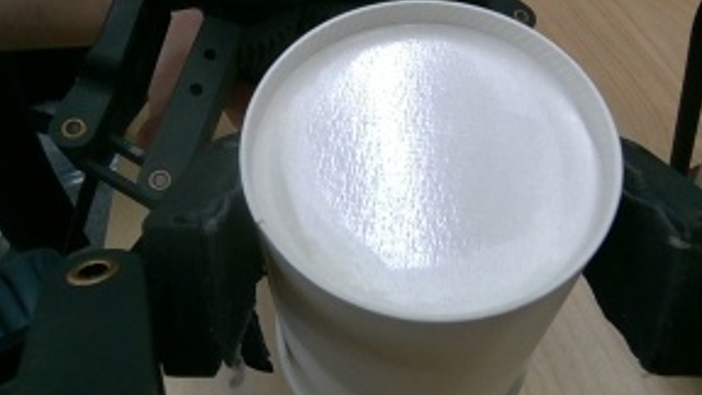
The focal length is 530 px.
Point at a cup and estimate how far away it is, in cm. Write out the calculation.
Pixel: (425, 213)
Edges: (252, 215), (613, 215)
Span in pixels = 613 - 252 = 361 px
Actual span ≈ 4.9 cm
Distance from the camera = focal length × actual span / span in pixels = 530 × 4.9 / 361 = 7.2 cm
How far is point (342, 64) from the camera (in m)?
0.09
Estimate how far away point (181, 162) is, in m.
0.12
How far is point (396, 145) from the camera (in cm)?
8.2
